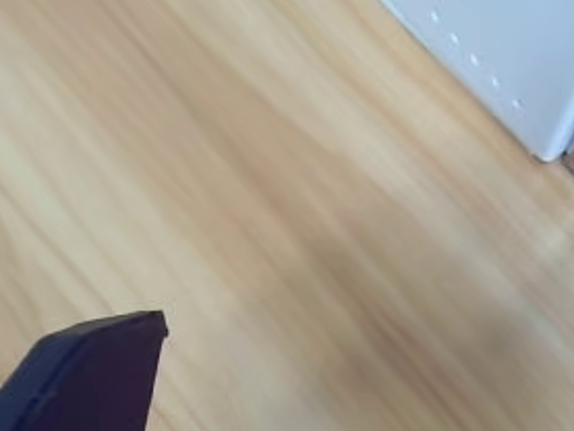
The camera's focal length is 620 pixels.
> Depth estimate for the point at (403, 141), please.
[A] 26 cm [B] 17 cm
[A]
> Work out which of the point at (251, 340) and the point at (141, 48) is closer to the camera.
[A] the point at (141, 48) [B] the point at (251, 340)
[B]
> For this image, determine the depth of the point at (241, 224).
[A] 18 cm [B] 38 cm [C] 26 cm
[C]
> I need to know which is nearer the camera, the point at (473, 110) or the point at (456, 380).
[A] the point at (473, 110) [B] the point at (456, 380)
[B]
